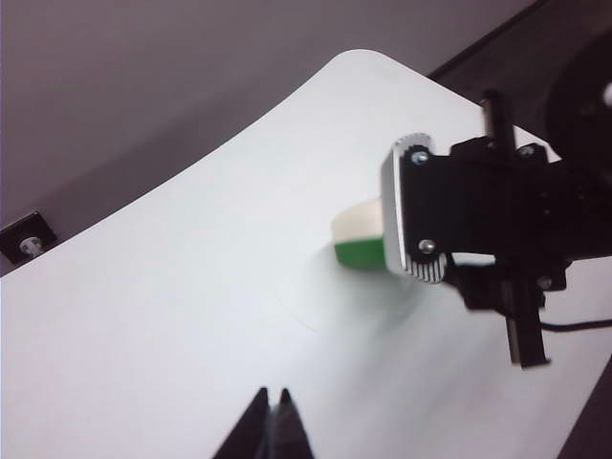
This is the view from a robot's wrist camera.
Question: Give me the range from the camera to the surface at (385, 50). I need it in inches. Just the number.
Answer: 48.0

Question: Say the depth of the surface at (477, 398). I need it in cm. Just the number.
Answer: 35.7

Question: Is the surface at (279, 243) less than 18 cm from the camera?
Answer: no

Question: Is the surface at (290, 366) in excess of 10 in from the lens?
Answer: yes

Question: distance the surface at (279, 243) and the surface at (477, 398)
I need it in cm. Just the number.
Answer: 22.5

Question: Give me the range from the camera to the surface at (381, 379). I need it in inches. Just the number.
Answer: 14.3

